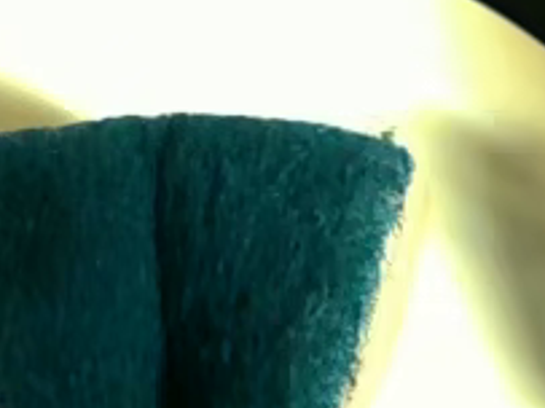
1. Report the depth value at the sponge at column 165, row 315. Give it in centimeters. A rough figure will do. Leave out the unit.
8
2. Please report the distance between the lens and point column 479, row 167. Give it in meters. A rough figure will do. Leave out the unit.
0.20
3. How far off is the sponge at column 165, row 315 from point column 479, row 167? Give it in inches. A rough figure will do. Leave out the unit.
5
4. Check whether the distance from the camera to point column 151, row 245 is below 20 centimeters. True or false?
true
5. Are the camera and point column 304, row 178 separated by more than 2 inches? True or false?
true
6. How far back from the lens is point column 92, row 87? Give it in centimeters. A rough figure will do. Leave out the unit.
18
